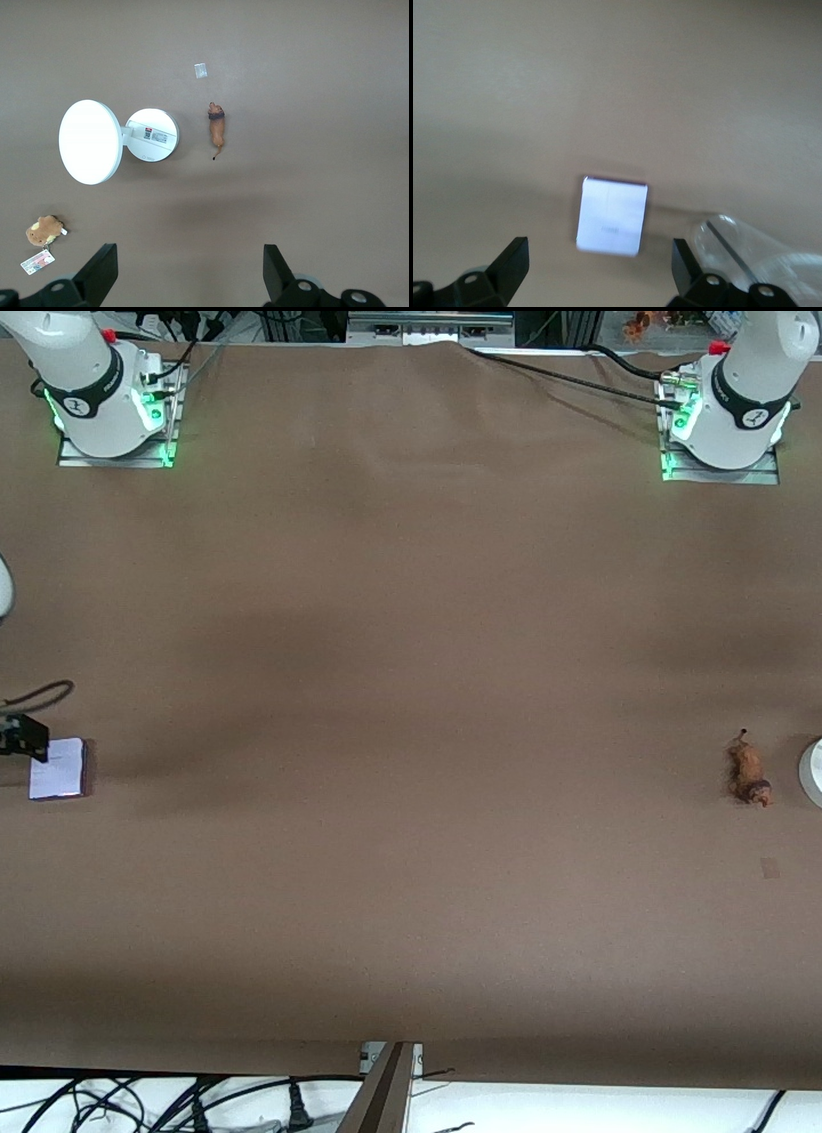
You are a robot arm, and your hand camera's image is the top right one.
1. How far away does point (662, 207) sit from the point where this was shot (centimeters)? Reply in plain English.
Point (662, 207) has a depth from the camera of 30.0 cm.
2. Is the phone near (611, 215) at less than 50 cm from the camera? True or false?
True
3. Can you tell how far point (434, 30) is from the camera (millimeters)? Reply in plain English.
The distance from the camera to point (434, 30) is 286 mm.
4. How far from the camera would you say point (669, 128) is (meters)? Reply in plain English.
The depth of point (669, 128) is 0.291 m.
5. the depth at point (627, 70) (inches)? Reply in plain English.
Point (627, 70) has a depth from the camera of 11.2 in.
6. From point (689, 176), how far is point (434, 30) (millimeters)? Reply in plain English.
Going straight from point (689, 176) to point (434, 30) covers 345 mm.
